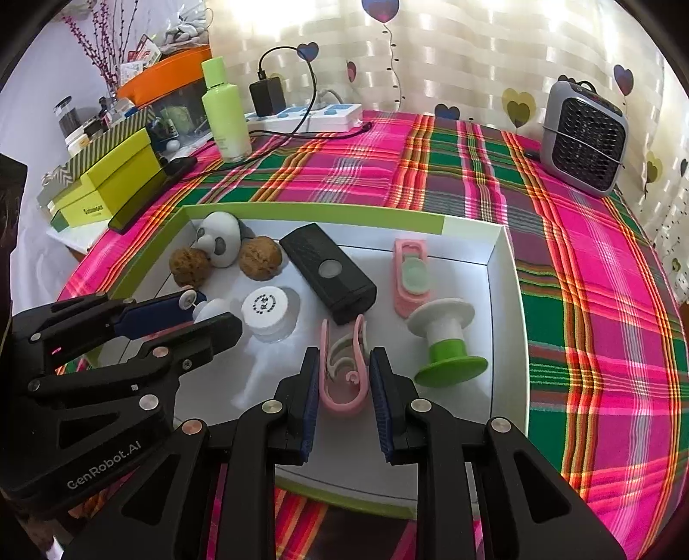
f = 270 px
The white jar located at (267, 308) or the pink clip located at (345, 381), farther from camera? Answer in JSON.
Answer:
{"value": "white jar"}
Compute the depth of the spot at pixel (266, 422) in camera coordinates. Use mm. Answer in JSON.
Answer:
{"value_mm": 70}
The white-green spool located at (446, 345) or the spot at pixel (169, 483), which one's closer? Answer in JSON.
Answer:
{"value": "spot at pixel (169, 483)"}
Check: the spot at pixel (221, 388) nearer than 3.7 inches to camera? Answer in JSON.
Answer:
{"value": false}
